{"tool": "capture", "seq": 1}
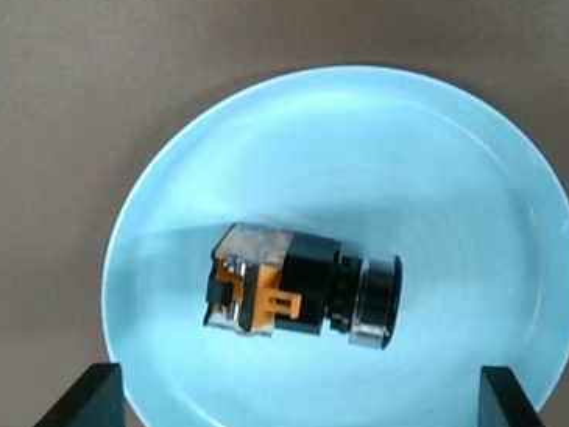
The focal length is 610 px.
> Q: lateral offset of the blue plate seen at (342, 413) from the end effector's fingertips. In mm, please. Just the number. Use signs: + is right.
+12
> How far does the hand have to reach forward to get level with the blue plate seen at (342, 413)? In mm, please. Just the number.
90
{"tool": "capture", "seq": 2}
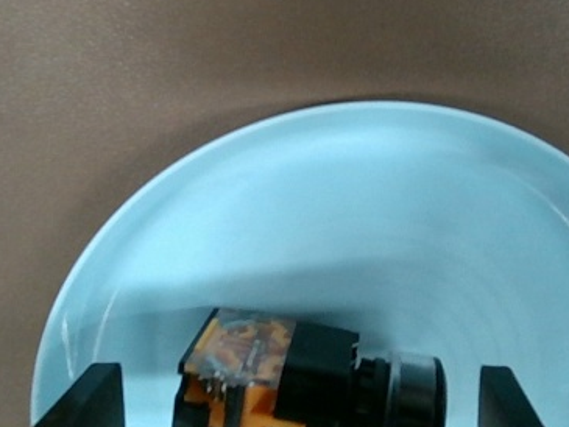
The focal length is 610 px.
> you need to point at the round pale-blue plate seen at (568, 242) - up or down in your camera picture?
up
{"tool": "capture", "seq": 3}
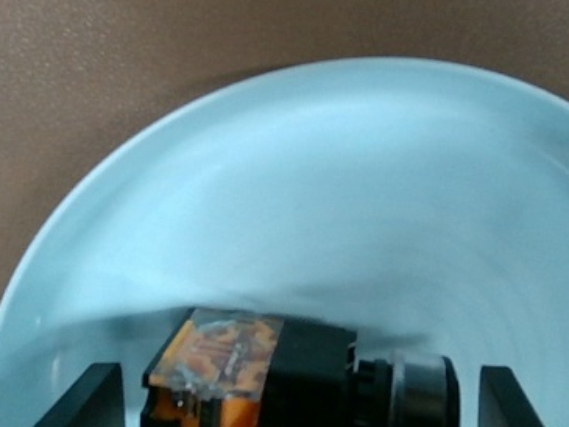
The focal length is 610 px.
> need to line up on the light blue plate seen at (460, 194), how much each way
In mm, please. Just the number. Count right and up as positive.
[+40, +58]
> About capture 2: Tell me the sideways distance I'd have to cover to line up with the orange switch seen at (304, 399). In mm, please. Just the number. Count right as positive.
+2
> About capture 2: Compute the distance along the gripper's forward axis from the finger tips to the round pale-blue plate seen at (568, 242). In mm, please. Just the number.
12
